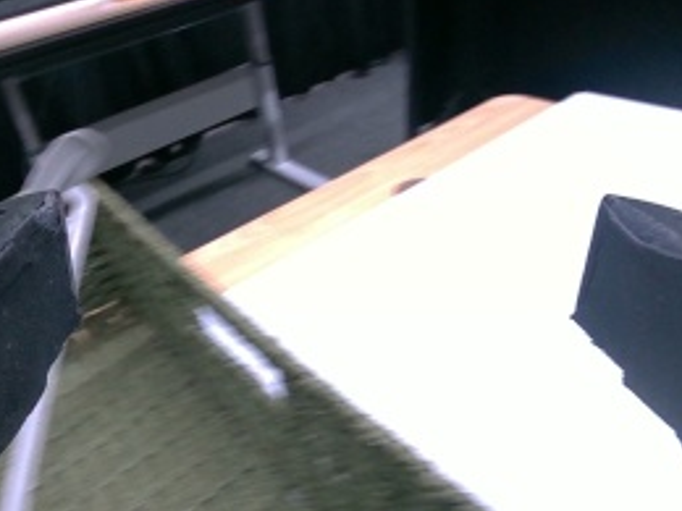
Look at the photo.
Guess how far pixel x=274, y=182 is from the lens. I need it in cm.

191.5

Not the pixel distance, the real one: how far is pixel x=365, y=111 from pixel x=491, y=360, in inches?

80.8

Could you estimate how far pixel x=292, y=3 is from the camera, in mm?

2245

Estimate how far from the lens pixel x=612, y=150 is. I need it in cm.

55.6

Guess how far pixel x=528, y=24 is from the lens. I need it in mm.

1143

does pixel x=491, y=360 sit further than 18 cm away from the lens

yes

